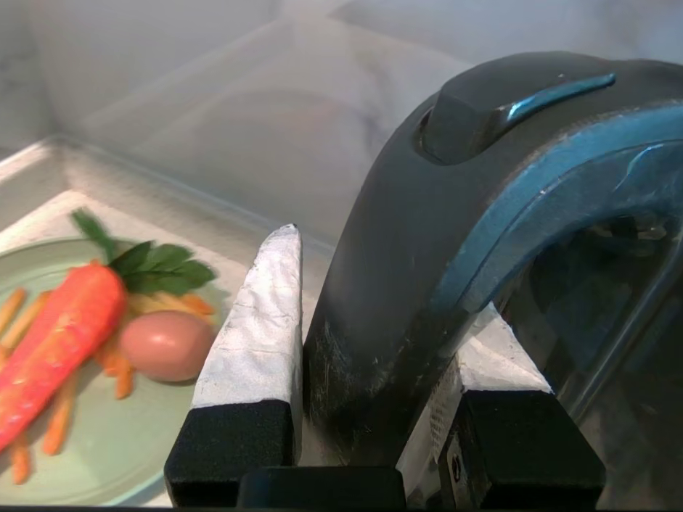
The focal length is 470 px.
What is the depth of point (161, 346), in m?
0.290
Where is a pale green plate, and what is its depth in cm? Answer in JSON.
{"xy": [140, 449], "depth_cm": 27.4}
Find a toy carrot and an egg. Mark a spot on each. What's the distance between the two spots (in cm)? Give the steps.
Toy carrot: at (31, 362), depth ≈ 26.3 cm
Egg: at (168, 345), depth ≈ 29.1 cm
Gap in the image plane ≈ 7.0 cm
Depth gap = 29.1 − 26.3 = 2.8 cm
Total distance = √(gap in the image plane² + depth gap²) = √(7.0² + 2.8²) = 7.5 cm
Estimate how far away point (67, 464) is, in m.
0.264
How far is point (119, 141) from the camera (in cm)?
38.2
